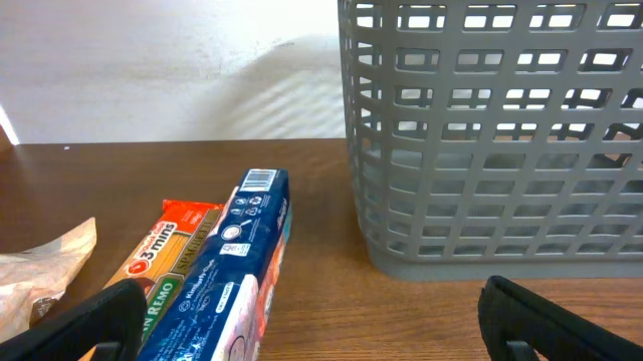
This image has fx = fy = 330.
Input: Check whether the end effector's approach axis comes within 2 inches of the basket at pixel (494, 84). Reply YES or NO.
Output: NO.
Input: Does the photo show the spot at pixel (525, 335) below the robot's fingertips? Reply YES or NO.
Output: YES.
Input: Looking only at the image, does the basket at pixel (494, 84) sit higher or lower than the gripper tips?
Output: Higher.
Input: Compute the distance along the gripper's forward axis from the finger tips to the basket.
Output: 4.9 inches.
